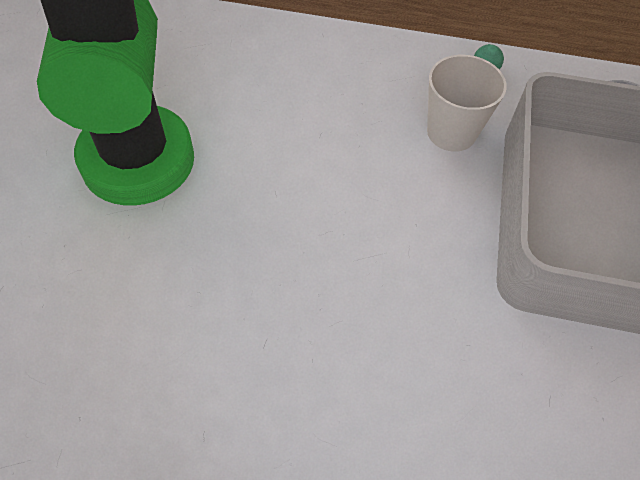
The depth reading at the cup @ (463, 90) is 752 mm.
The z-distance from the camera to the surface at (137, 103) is 575 mm.
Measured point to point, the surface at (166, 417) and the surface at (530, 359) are 361 mm apart.
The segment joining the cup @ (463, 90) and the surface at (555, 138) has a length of 132 mm.
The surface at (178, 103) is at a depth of 782 mm.
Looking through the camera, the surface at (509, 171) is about 700 mm away.
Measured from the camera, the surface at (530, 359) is 612 mm away.
